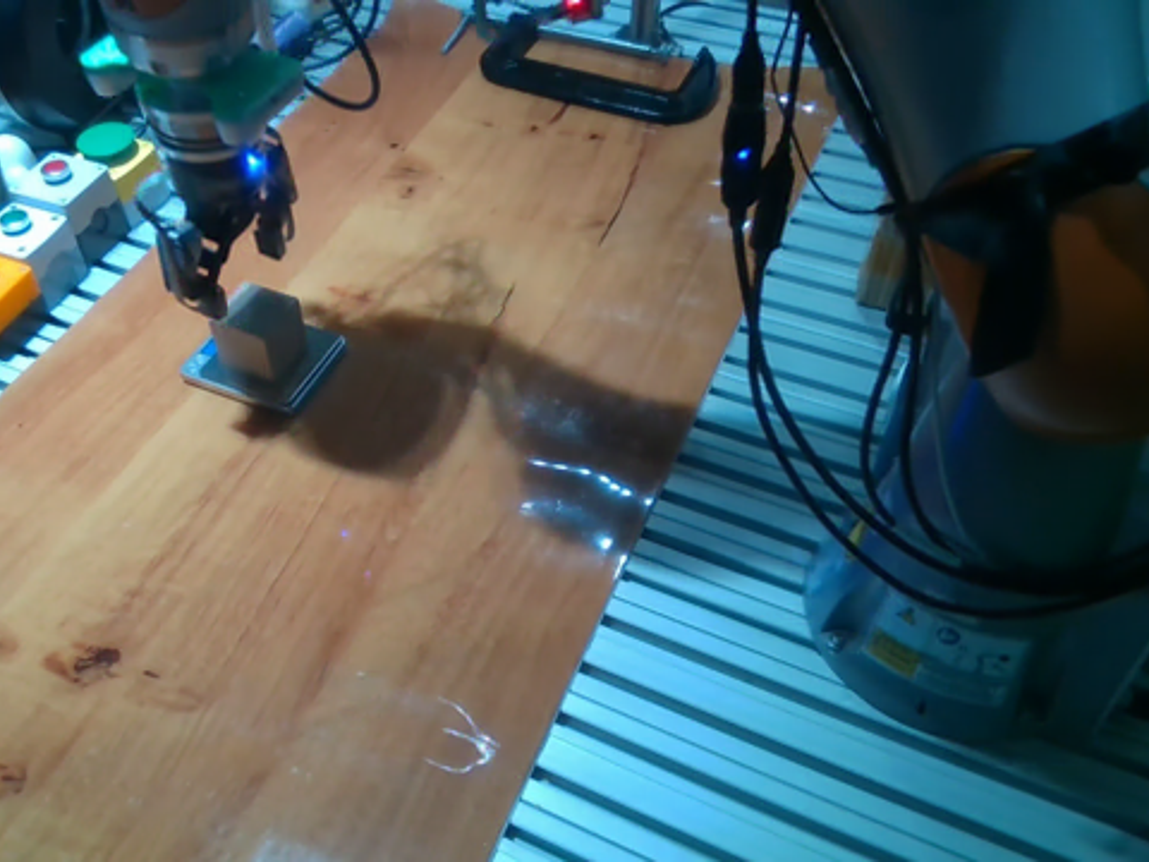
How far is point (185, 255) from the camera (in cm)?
86.1
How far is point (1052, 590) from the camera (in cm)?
66.5
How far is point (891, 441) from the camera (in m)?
0.725
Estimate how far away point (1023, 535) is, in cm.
65.5
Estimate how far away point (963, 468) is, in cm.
67.4
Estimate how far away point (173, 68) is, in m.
0.749
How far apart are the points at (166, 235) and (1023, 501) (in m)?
0.634
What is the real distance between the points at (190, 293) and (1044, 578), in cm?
64.6
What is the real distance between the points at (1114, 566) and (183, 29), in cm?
67.5
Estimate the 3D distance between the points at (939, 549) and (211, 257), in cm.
58.7
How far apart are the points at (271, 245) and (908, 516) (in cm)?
58.4
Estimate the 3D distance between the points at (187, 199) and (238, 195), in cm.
4.0
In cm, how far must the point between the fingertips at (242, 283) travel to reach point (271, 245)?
4.5
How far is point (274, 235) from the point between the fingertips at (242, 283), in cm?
5.1
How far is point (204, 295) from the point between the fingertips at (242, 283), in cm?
6.3
